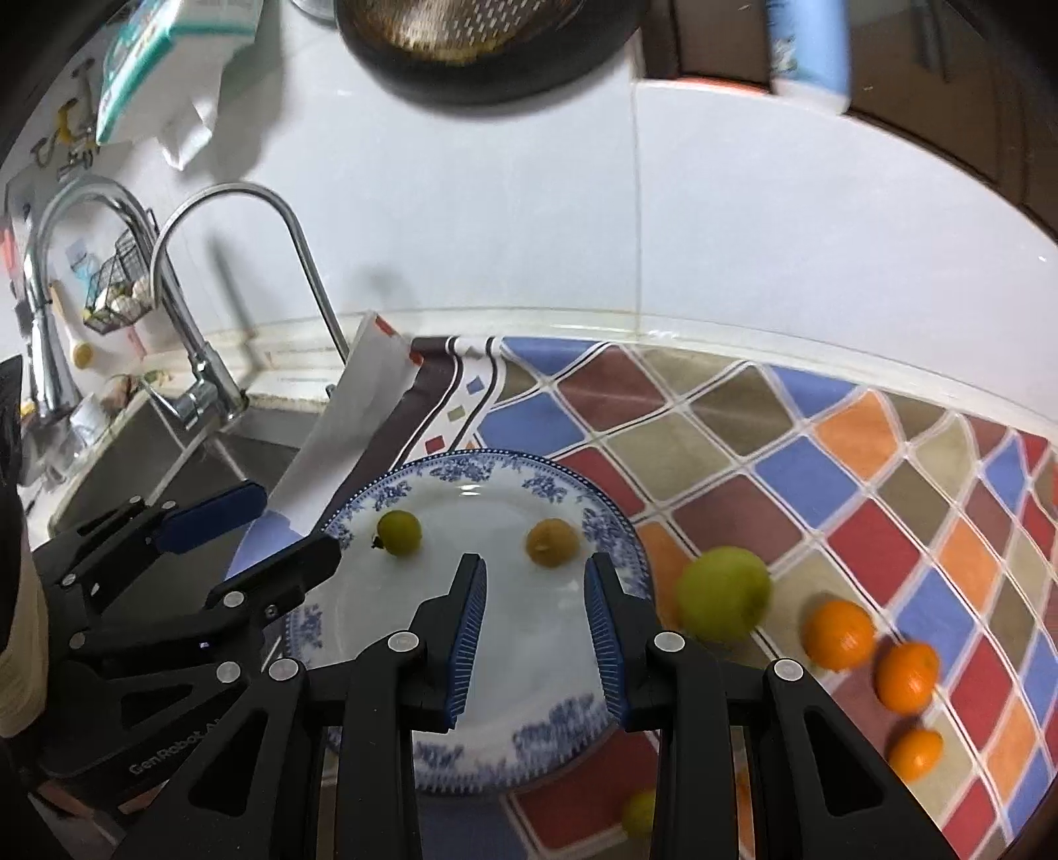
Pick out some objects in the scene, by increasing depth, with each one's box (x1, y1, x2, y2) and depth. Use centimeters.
- orange fruit: [802, 599, 875, 671], 14.4 cm
- small green fruit: [676, 546, 772, 643], 16.4 cm
- blue and white plate: [286, 450, 652, 793], 17.2 cm
- small brown fruit: [525, 518, 580, 568], 22.3 cm
- small green fruit: [376, 510, 422, 557], 23.3 cm

